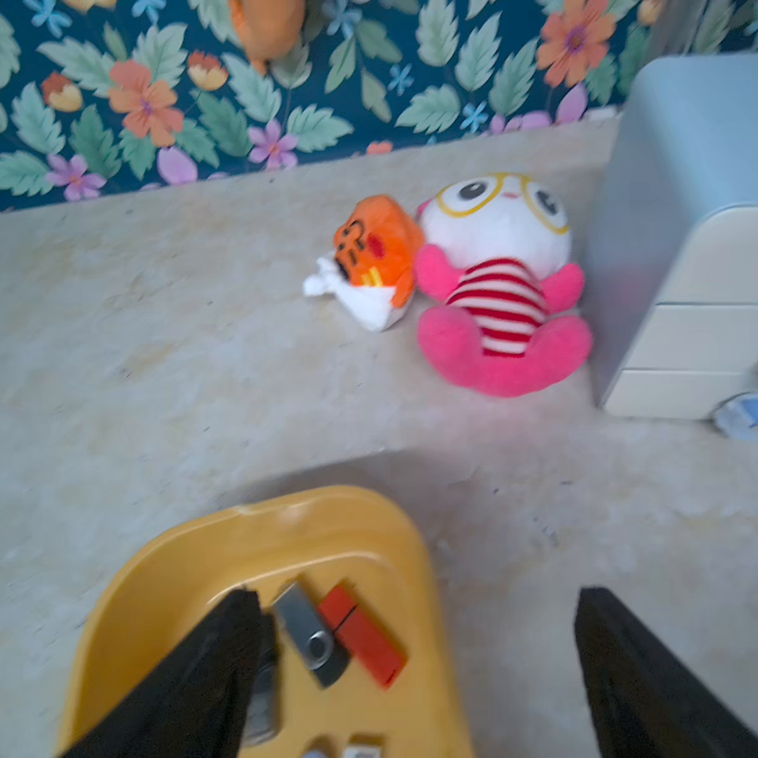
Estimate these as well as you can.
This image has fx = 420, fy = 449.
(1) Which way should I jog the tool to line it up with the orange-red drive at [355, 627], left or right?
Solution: Left.
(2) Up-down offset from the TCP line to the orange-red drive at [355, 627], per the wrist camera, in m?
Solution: 0.136 metres down.
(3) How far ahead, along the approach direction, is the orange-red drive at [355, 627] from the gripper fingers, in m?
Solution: Approx. 0.089 metres.
